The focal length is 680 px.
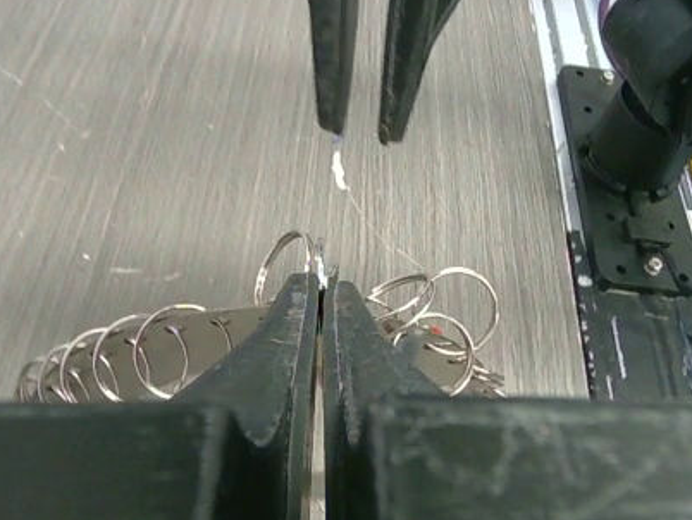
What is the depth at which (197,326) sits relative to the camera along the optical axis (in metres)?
0.35

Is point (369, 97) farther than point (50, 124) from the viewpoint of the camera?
Yes

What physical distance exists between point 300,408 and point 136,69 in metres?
0.45

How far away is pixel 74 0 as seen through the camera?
0.50 metres

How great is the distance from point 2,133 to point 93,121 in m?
0.06

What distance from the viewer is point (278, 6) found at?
1.744 ft

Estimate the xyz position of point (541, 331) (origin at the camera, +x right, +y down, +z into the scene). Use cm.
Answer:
(11.3, 4.1, 40.0)

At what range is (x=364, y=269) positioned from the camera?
1.331 ft

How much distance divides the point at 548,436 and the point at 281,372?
60 millimetres

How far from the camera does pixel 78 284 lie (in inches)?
14.71

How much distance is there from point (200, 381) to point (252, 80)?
1.386 ft

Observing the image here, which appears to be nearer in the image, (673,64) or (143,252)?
(673,64)

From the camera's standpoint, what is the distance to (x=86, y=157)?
42.2 cm

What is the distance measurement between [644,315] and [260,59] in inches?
12.43

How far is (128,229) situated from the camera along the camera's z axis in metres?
0.40

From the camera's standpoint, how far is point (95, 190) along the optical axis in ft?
1.34

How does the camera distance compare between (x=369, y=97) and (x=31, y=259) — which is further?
(x=369, y=97)

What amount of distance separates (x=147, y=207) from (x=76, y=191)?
0.04 meters

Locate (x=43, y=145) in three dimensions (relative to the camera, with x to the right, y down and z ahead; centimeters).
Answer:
(-19.5, -7.4, 42.4)

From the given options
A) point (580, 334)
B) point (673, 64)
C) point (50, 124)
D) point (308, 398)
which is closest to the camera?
point (308, 398)

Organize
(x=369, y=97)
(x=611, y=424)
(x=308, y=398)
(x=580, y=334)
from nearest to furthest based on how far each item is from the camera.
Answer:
(x=611, y=424) → (x=308, y=398) → (x=580, y=334) → (x=369, y=97)

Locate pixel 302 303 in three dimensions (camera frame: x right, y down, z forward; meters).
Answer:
(-0.008, 0.008, 0.122)

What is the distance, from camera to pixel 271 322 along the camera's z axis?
0.11 m
